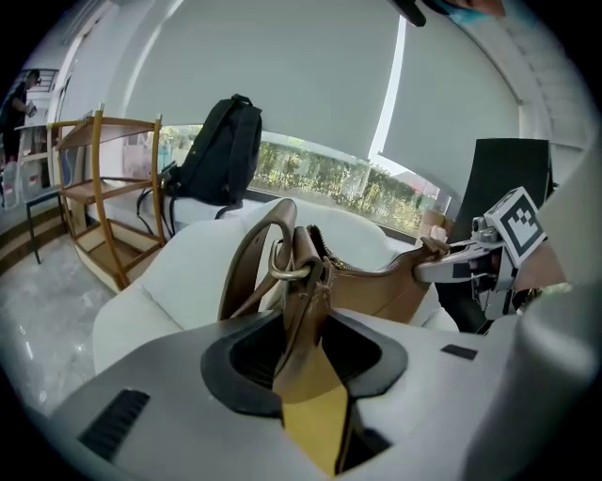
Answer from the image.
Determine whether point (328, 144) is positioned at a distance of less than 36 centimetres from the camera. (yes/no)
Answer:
no
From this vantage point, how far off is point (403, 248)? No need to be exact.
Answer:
around 73 centimetres
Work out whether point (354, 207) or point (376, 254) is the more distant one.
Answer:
point (354, 207)
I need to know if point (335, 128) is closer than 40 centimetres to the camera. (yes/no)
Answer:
no
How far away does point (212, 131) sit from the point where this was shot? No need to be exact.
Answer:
around 44 centimetres
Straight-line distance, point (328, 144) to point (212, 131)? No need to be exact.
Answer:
around 52 centimetres
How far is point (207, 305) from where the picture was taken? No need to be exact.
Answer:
around 24 centimetres
